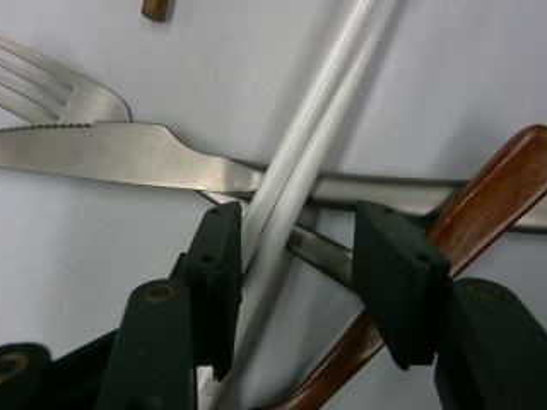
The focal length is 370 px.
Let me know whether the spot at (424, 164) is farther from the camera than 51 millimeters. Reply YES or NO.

YES

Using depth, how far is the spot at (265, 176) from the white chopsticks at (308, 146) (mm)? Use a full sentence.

The distance separating the spot at (265, 176) and the white chopsticks at (308, 146) is roughly 17 millimeters.

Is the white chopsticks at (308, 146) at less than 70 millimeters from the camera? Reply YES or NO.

NO

